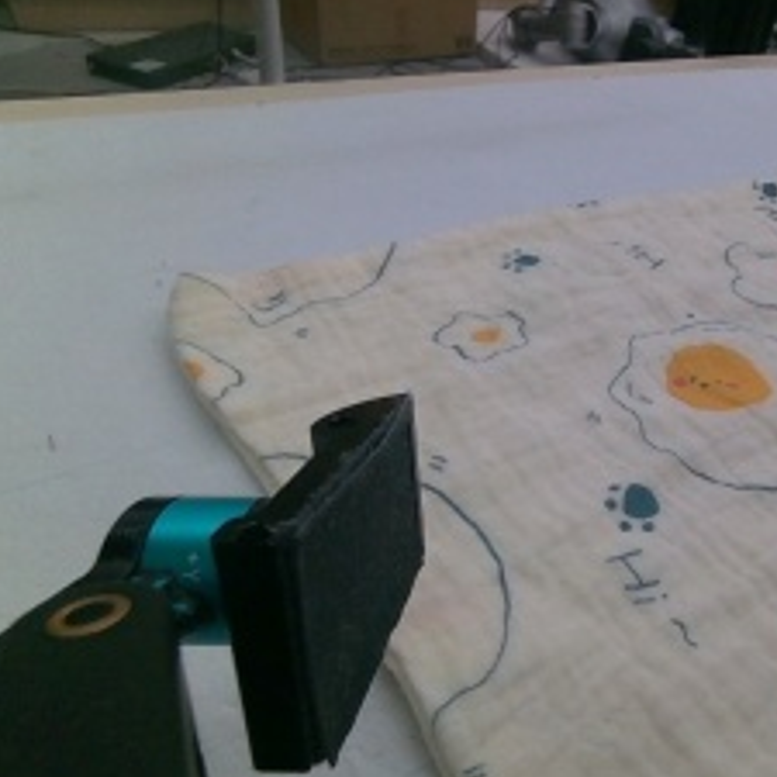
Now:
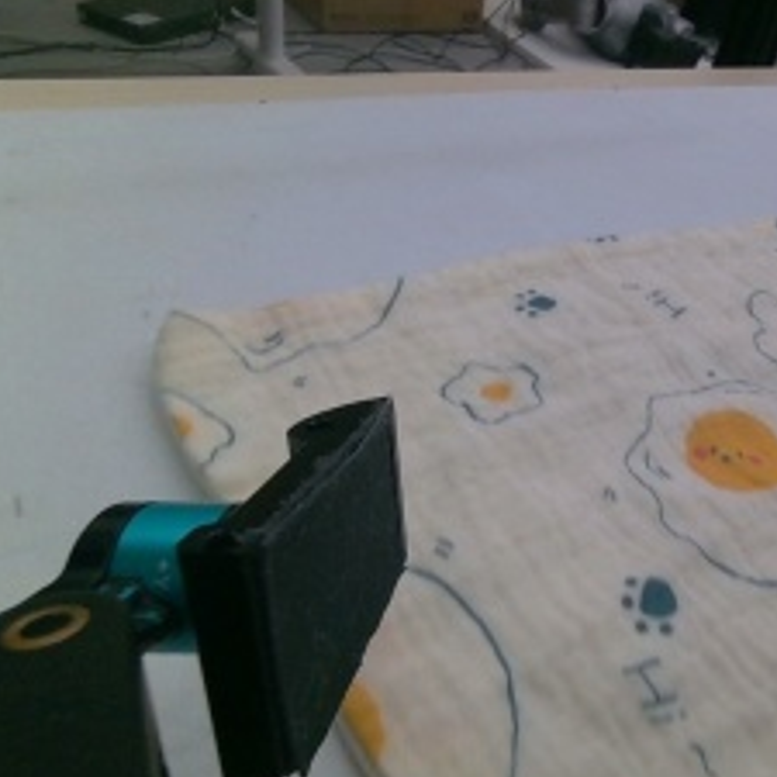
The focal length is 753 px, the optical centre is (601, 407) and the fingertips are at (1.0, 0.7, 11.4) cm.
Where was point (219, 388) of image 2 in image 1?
[228, 339]
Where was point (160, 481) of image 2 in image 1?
[179, 418]
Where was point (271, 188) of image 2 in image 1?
[270, 174]
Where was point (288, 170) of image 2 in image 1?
[286, 160]
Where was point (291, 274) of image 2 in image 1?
[291, 242]
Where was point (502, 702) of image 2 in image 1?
[494, 587]
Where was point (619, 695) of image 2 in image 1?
[604, 580]
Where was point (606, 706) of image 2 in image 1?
[591, 589]
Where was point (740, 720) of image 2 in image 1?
[719, 599]
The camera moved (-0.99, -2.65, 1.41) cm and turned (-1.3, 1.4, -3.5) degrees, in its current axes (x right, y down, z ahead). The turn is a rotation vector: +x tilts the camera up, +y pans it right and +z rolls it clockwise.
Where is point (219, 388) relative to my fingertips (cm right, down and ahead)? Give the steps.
Match in image 1: (228, 339)
Lens distortion: small
Without the rotation = (228, 339) rotated by (1.3, -1.4, 3.5) degrees = (209, 297)
Parallax in y = 297 - 388 = -91 px
Pixels from centre = 297 - 407 = -110 px
Depth = (focal length · move down - pixels from centre · move ahead) / parallax = (753 · (-2.65) - (-110) · 1.41) / (-91) = (-1995.45 - (-155.1)) / (-91) = -1840.35 / (-91) = 20.2 cm
Right of the camera = (x - centre x) · depth / focal length = (219 - 601) · 20.2 / 753 = -10.2 cm
Down from the camera = (y - centre y) · depth / focal length = (388 - 407) · 20.2 / 753 = -0.5 cm
Offset = (right, down, depth) - fingertips = (-10.2, -0.5, 20.2) - (1.0, 0.7, 11.4) = (-11.2, -1.2, 8.8) cm
Would the fingertips close on that exact spot? no
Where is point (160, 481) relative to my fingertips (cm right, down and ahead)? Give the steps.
Match in image 1: (179, 418)
Lens distortion: small
Without the rotation = (179, 418) rotated by (1.3, -1.4, 3.5) degrees = (155, 374)
Parallax in y = 374 - 481 = -107 px
Pixels from centre = 374 - 407 = -33 px
Depth = (focal length · move down - pixels from centre · move ahead) / parallax = (753 · (-2.65) - (-33) · 1.41) / (-107) = (-1995.45 - (-46.53)) / (-107) = -1948.92 / (-107) = 18.2 cm
Right of the camera = (x - centre x) · depth / focal length = (160 - 601) · 18.2 / 753 = -10.7 cm
Down from the camera = (y - centre y) · depth / focal length = (481 - 407) · 18.2 / 753 = 1.8 cm
Offset = (right, down, depth) - fingertips = (-10.7, 1.8, 18.2) - (1.0, 0.7, 11.4) = (-11.7, 1.1, 6.8) cm
Would the fingertips close on that exact spot? no
